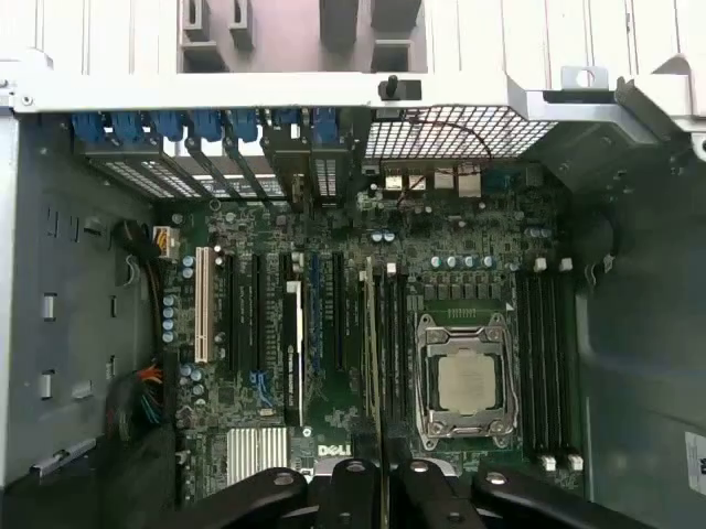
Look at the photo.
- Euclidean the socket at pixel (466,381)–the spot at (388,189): 15.7 cm
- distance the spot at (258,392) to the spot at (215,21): 30.8 cm
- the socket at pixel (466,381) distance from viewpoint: 33.0 cm
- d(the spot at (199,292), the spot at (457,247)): 20.1 cm
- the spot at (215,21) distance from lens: 36.7 cm
